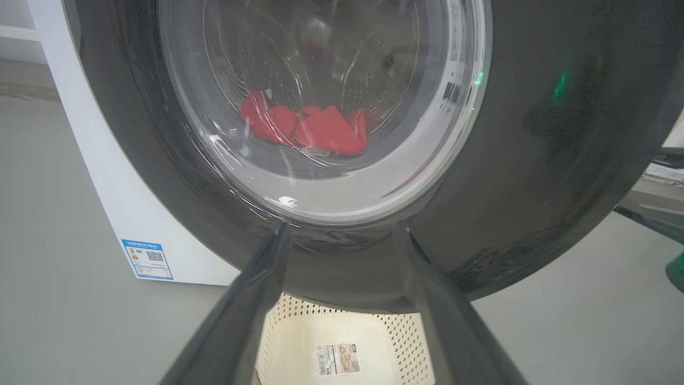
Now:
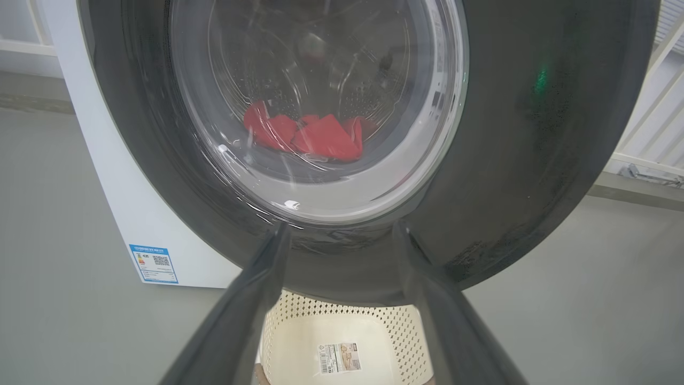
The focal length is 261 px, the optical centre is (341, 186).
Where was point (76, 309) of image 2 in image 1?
[67, 305]
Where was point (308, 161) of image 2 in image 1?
[308, 156]
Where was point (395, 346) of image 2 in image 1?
[396, 348]
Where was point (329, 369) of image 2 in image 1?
[327, 370]
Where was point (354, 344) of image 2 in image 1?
[353, 345]
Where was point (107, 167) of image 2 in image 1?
[95, 158]
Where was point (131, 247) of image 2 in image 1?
[124, 242]
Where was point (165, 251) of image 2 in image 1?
[159, 247]
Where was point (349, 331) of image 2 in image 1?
[349, 331]
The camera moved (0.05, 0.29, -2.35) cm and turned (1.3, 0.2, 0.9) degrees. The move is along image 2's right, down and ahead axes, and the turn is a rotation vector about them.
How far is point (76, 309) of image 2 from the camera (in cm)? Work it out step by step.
In image 1: (67, 305)
Lens distortion: too large to triangulate
Depth by eye ≈ 48.4 cm
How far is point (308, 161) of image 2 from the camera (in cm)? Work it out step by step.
In image 1: (308, 156)
Lens distortion: small
Without the rotation = (308, 156) rotated by (-1.3, -0.2, -0.9) degrees = (307, 163)
Disparity in y = 163 - 161 = 2 px, too small to triangulate
Depth by eye ≈ 44.0 cm
